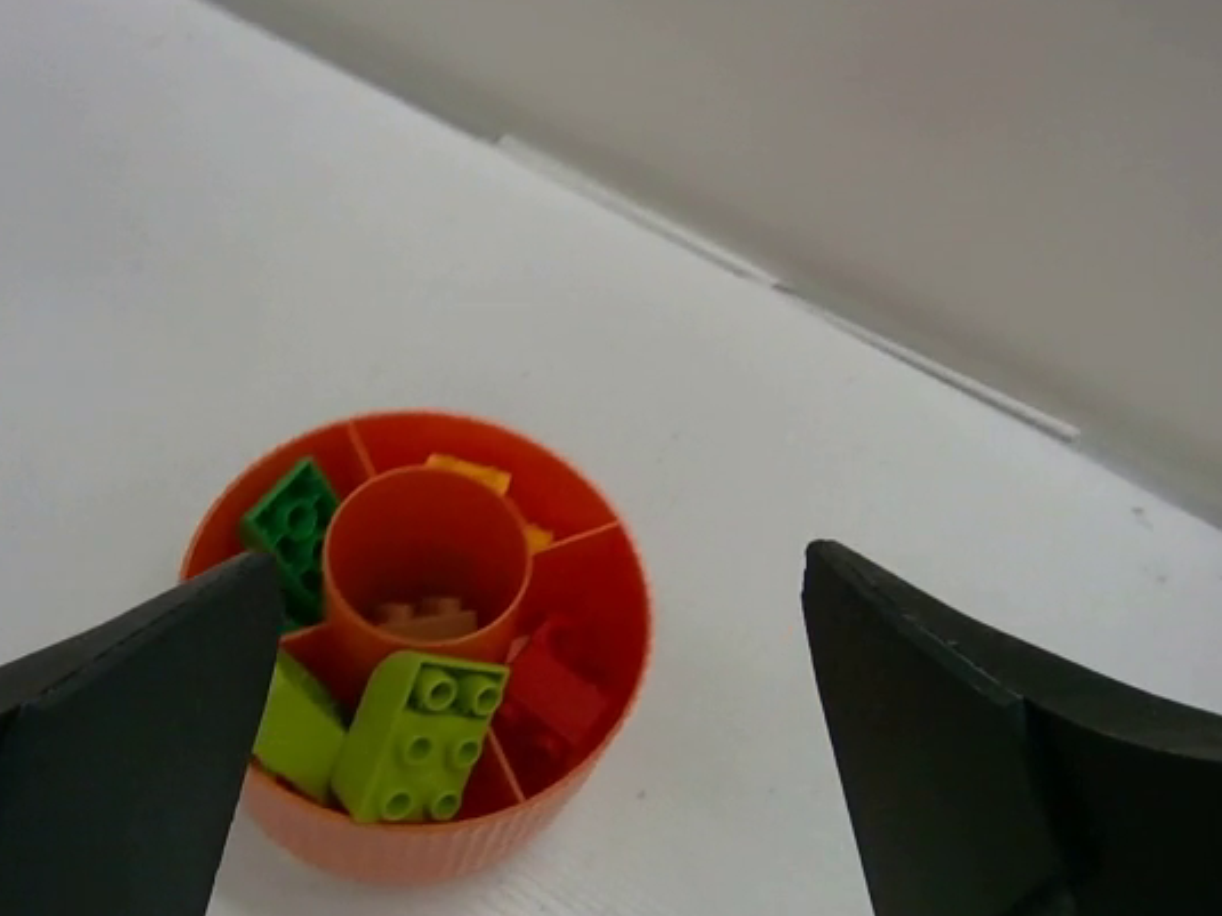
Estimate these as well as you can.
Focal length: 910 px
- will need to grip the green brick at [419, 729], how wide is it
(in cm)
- About 3.6 cm across.
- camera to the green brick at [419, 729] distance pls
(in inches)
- Close to 9.6 in.
